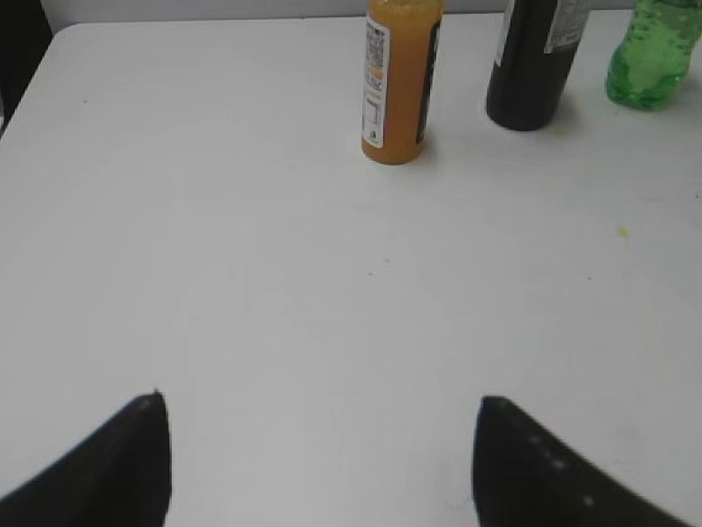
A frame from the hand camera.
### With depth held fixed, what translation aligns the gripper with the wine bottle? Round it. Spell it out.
Right seventeen centimetres / up six centimetres

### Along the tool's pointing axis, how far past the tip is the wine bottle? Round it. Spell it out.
Forty centimetres

